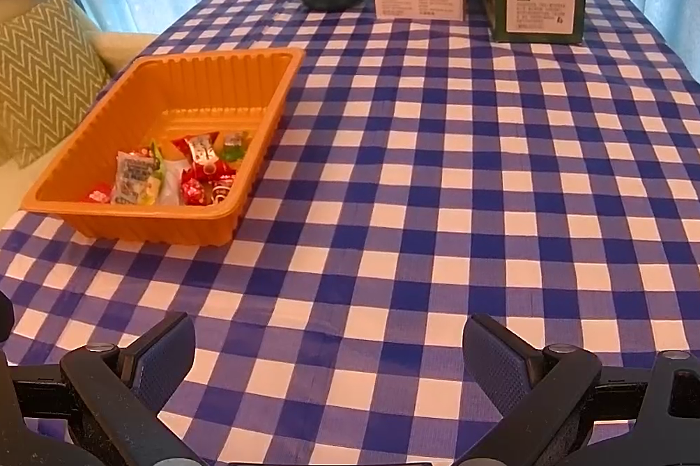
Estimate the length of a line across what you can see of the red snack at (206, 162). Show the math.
True size ≈ 5.1 cm
Edges: (190, 136), (217, 179)
Size in pixels = √((217 − 190)² + (179 − 136)²) = 51 px
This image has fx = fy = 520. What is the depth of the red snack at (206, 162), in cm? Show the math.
Depth = focal length × true size ÷ size in pixels = 520 × 5.1 ÷ 51 = 52.0 cm
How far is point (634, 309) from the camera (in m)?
0.332
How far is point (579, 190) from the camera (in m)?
0.436
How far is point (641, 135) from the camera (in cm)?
48.1
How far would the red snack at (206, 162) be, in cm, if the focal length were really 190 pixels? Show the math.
Depth = focal length × true size ÷ size in pixels = 190 × 5.1 ÷ 51 = 19.0 cm
